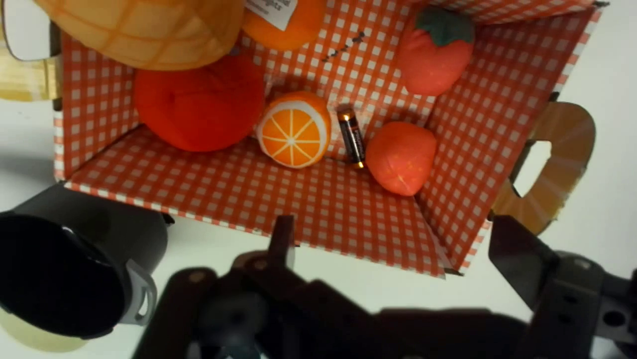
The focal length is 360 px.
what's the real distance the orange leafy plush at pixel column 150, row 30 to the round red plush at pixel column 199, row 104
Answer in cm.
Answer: It comes to 7.0 centimetres.
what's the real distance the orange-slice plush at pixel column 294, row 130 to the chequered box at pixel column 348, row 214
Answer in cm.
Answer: It comes to 7.2 centimetres.
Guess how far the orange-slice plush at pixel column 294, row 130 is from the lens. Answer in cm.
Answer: Looks like 26.0 centimetres.
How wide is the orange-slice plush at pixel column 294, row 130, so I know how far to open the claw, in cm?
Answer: I'd estimate 5.3 centimetres.
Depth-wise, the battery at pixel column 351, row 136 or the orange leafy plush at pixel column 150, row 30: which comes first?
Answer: The orange leafy plush is closer to the camera.
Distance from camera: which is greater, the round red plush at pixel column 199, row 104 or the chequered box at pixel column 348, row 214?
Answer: That's the chequered box.
